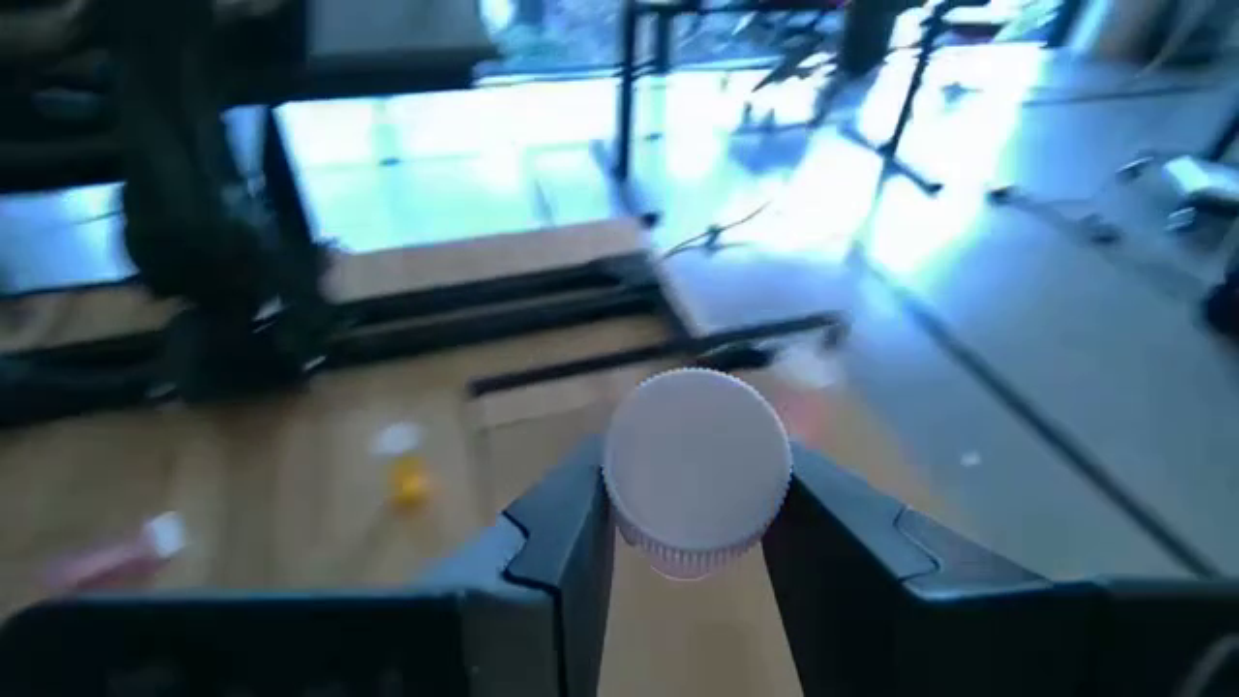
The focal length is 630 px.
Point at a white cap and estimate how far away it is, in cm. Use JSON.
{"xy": [699, 452], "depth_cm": 8.6}
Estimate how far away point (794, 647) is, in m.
0.09
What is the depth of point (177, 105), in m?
0.42
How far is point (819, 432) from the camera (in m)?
0.32
